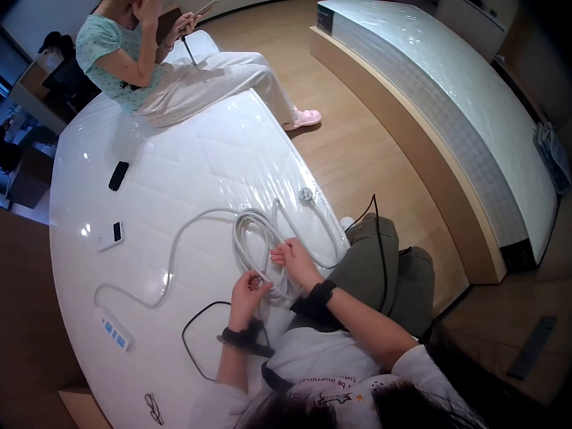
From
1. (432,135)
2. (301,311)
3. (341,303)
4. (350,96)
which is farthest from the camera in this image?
(350,96)

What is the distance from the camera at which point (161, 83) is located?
1.874 ft

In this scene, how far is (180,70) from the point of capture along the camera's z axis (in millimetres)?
616

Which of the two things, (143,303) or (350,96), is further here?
(350,96)

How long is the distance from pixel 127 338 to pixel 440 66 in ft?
5.479

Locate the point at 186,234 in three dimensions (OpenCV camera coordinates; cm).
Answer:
(-26.4, 5.2, 54.3)

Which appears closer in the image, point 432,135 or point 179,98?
point 179,98

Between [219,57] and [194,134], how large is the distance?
378 millimetres

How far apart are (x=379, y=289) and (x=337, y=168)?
2.476ft

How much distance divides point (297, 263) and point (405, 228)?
2.615 feet

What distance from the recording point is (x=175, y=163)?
600 mm

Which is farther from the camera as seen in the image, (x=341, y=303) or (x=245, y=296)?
(x=245, y=296)

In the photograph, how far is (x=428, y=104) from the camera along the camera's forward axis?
31.19 inches

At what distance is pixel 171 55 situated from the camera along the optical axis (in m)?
0.798

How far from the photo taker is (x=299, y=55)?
136.3 centimetres

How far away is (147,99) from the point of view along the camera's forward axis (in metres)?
0.549

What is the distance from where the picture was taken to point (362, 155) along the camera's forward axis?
106.8 cm

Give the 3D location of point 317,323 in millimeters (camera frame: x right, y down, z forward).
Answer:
(67, 219, 403)

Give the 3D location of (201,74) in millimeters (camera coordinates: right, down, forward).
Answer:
(-278, -488, 604)

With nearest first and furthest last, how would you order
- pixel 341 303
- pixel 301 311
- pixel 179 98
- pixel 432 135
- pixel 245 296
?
1. pixel 341 303
2. pixel 245 296
3. pixel 301 311
4. pixel 179 98
5. pixel 432 135

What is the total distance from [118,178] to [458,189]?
1.443m

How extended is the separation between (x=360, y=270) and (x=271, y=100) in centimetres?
69.7

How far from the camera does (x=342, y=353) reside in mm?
334
